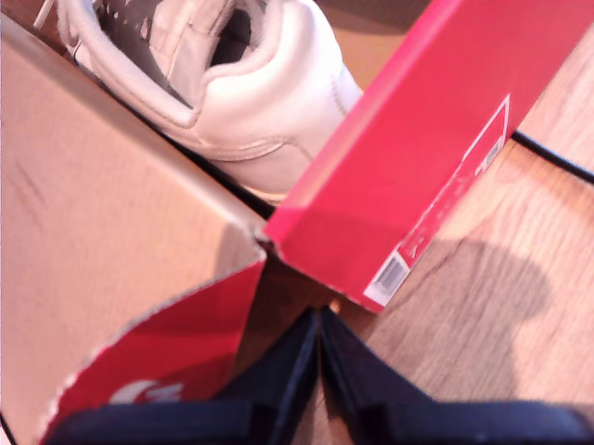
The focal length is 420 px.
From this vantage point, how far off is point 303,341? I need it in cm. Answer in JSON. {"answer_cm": 10.5}
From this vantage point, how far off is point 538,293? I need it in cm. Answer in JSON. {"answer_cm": 16.9}
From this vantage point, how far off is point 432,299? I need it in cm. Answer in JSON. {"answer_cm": 18.2}
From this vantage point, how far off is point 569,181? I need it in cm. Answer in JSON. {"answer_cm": 17.8}
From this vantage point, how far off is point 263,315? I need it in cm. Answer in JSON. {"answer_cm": 20.7}
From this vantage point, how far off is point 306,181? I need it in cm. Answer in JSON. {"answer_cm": 8.5}
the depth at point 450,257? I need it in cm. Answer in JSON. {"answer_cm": 18.5}
